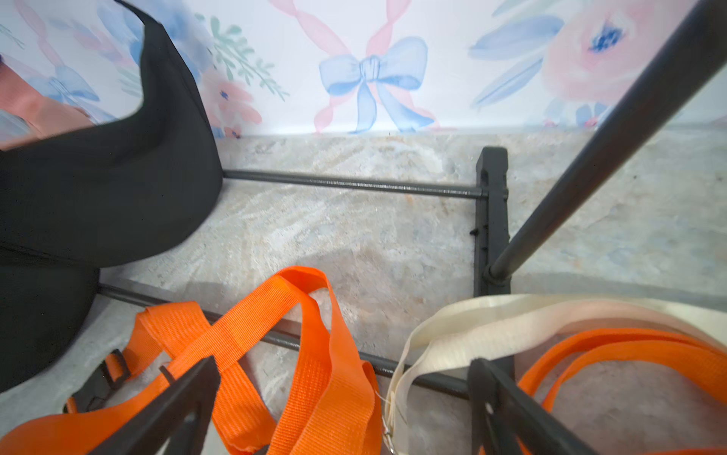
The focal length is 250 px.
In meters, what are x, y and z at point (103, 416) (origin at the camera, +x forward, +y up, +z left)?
(0.228, -0.159, 0.219)

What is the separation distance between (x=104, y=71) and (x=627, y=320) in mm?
718

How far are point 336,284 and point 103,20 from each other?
1.516ft

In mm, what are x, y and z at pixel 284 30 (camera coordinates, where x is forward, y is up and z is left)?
(322, 234, 79)

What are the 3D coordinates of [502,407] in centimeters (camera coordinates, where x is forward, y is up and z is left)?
(7.4, -4.9, -4.5)

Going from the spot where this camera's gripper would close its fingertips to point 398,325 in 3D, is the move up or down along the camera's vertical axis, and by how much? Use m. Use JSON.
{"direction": "down", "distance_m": 0.041}

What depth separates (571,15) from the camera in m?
0.26

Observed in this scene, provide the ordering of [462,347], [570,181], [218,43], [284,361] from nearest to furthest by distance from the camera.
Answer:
[570,181] < [462,347] < [284,361] < [218,43]

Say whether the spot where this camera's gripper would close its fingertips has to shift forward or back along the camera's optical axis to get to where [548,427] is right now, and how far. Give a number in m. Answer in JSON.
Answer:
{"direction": "back", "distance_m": 0.032}

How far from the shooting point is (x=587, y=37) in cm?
27.4

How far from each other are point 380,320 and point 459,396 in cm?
8.8

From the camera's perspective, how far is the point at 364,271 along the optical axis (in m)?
0.29

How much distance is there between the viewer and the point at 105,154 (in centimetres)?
28.5

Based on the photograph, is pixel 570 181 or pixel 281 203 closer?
pixel 570 181

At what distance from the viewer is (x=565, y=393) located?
0.20 metres

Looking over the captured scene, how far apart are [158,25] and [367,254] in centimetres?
34.9

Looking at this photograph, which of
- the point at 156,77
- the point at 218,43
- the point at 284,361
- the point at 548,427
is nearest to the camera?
the point at 548,427

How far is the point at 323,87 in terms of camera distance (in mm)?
374

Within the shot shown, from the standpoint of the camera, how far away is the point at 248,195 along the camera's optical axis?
1.240ft

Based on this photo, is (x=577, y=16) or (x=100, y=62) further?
(x=100, y=62)

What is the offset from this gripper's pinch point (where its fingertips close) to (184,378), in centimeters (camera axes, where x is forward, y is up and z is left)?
(-1.6, 0.7, 5.1)

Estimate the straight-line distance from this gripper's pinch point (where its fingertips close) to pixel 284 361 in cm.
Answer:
19.0

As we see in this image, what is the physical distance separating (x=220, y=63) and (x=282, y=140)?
0.422 ft

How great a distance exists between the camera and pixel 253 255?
0.33 m

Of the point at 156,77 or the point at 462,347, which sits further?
the point at 156,77

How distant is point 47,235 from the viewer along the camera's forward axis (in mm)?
257

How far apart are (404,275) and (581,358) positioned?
150 mm
